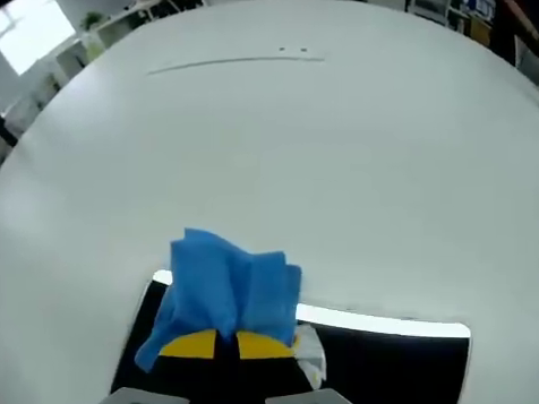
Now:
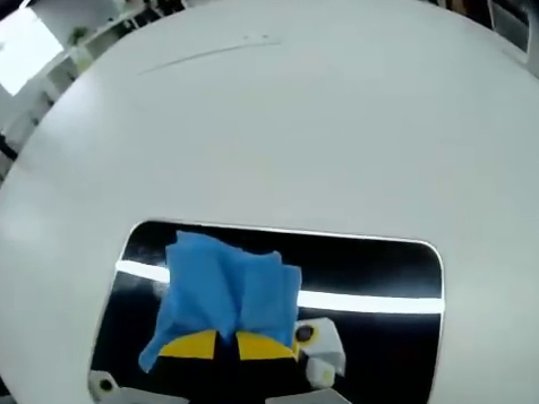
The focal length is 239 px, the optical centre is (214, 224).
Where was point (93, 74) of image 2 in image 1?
[103, 65]
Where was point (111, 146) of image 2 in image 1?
[121, 155]
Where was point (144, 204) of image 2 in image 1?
[161, 241]
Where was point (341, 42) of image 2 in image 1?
[383, 70]
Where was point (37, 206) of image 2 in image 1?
[32, 211]
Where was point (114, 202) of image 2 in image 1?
[124, 229]
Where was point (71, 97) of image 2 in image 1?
[79, 87]
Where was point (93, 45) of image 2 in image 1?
[106, 32]
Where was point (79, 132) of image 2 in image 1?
[84, 130]
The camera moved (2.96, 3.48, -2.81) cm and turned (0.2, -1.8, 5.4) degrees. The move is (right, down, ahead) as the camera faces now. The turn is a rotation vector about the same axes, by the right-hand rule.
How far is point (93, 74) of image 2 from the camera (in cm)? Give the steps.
Same point in image 1: (103, 65)
Lens distortion: too large to triangulate
Depth by eye ≈ 57.4 cm
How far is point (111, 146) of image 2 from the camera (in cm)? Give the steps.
Same point in image 1: (121, 155)
Lens distortion: too large to triangulate
Depth by eye ≈ 27.7 cm
